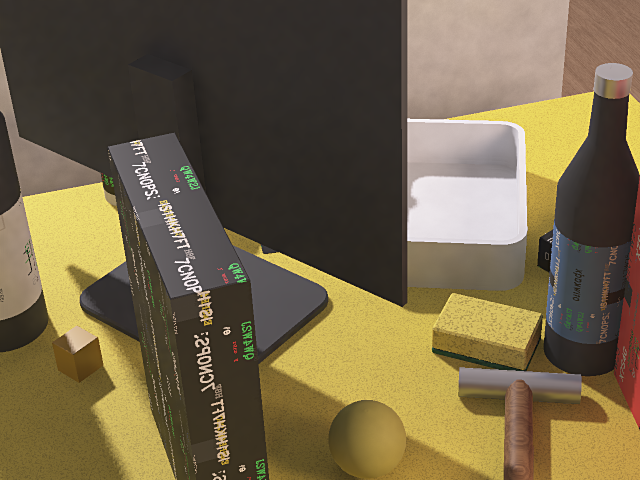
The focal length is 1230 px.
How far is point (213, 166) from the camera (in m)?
1.14
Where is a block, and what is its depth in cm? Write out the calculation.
Location: (77, 354)
Opposite edges: (57, 367), (98, 340)
Apparent size = √((98 − 57)² + (367 − 340)²) = 49 px
Physical size ≈ 5.0 cm
Depth = focal length × physical size ÷ apparent size = 1230 × 5.0 ÷ 49 = 125.5 cm
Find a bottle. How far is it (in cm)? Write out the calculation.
Location: (593, 235)
Opposite edges: (555, 213), (632, 223)
Apparent size = √((632 − 555)² + (223 − 213)²) = 78 px
Physical size ≈ 6.7 cm
Depth = focal length × physical size ÷ apparent size = 1230 × 6.7 ÷ 78 = 105.7 cm
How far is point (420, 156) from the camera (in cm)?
145.8
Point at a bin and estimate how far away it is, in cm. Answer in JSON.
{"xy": [466, 203], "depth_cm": 138.9}
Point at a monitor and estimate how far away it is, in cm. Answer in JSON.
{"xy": [245, 124], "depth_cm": 107.9}
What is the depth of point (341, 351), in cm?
119.7
